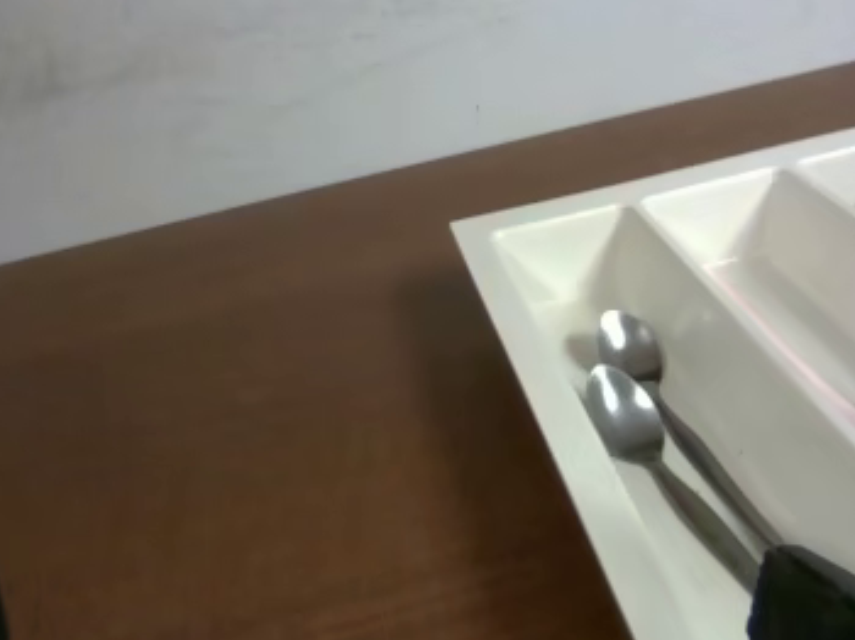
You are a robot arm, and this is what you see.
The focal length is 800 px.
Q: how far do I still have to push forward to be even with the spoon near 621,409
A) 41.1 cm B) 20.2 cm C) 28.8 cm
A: B)
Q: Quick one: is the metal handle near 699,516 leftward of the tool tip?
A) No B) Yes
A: A)
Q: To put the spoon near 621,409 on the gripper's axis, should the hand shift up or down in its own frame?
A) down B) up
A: A)
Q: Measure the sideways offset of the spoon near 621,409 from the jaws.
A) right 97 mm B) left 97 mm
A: A)
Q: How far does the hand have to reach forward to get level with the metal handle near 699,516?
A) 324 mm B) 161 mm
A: B)
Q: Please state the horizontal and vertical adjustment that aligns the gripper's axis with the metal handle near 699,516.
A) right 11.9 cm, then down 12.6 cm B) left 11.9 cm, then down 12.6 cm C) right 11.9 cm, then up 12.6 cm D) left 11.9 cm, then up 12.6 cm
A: A)
